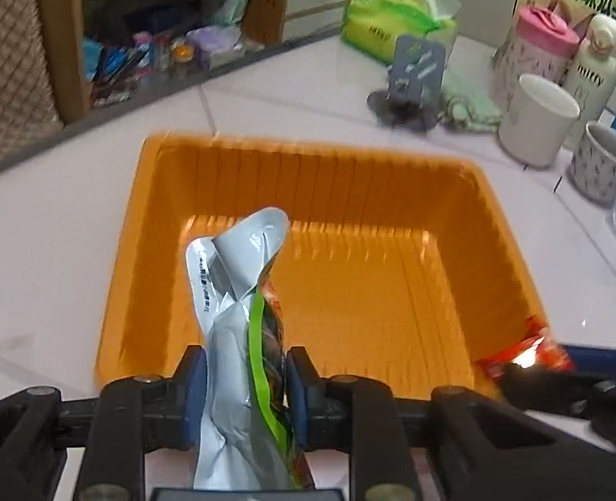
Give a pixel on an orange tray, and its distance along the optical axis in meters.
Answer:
[489,243], 0.355 meters

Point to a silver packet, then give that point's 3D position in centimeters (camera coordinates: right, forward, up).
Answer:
(234, 308), at (-2.3, 15.4, -1.9)

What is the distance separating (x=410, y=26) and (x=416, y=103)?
0.492ft

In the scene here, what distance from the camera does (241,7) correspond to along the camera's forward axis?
1186 mm

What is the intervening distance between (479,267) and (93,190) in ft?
1.06

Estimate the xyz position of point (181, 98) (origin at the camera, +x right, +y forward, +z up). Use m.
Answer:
(-0.136, 0.502, 0.167)

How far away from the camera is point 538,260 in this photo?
436mm

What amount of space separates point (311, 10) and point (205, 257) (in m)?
1.27

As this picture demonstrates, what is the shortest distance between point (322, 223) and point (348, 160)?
5.9 cm

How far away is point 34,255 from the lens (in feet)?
1.08

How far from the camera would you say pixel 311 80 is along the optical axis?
57.4cm

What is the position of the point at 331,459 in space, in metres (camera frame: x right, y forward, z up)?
(0.017, 0.279, -0.127)

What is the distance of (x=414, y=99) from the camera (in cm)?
51.1

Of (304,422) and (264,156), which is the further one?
(264,156)

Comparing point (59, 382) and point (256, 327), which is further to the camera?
point (59, 382)

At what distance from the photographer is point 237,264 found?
6.32 inches

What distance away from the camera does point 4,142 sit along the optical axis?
0.89 metres

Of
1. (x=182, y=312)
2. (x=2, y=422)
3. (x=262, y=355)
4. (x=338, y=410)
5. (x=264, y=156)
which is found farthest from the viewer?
(x=264, y=156)

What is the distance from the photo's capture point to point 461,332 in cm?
35.8
